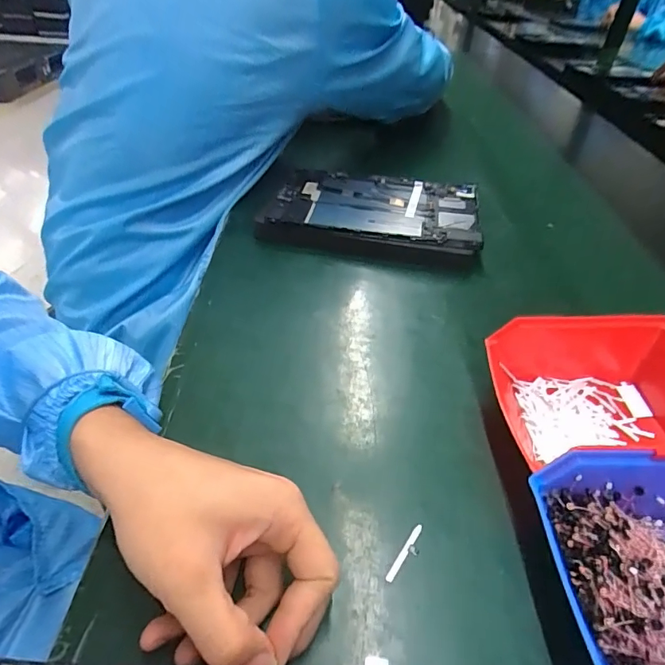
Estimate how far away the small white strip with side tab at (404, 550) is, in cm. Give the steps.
Edges: (422, 525), (388, 583)
Real span ≈ 3.9 cm
Span in the image = √((422 − 388)² + (583 − 525)²) = 67 px
Focal length ≈ 460 px
Depth = focal length × real span / span in the image = 460 × 3.9 / 67 = 26.8 cm
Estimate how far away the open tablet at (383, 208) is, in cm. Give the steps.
Edges: (256, 217), (481, 232)
Real span ≈ 27.6 cm
Span in the image = √((481 − 256)² + (232 − 217)²) = 225 px
Depth = focal length × real span / span in the image = 460 × 27.6 / 225 = 56.4 cm
